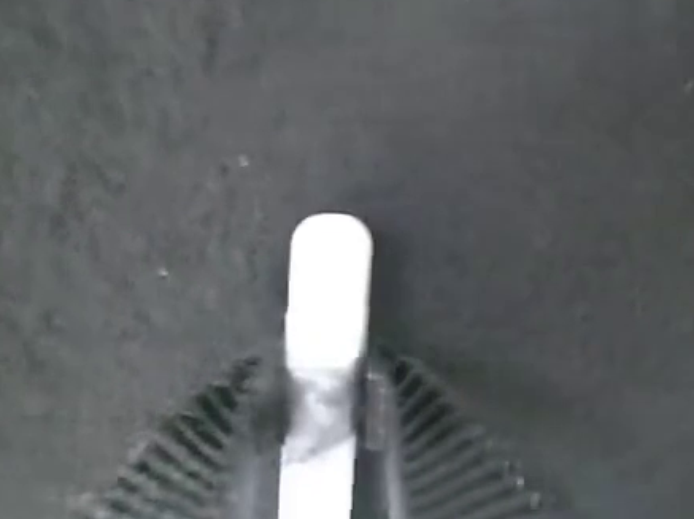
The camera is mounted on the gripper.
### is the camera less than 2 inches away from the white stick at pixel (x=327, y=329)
nope

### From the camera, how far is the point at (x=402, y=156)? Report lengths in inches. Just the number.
4.7

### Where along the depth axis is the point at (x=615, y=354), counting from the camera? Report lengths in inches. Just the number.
4.9

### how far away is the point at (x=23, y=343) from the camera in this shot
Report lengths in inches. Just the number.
5.2

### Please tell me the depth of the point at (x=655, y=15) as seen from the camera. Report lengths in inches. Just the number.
4.5

